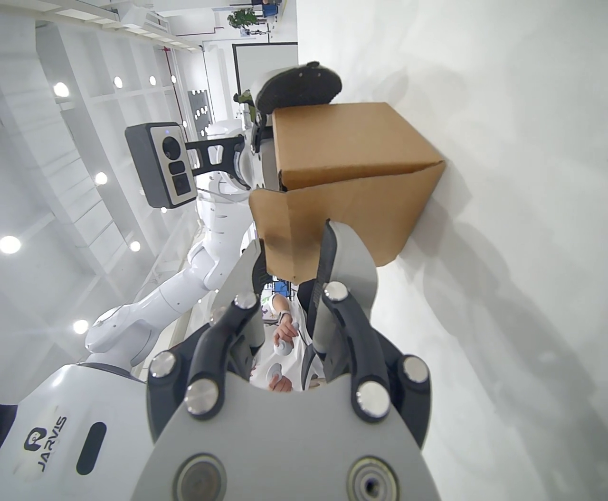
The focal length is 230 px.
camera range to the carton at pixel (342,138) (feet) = 0.4
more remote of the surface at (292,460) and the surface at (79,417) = surface at (79,417)
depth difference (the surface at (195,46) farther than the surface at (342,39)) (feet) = 15.8
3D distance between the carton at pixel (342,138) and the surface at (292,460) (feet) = 0.4
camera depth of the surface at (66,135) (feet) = 11.1
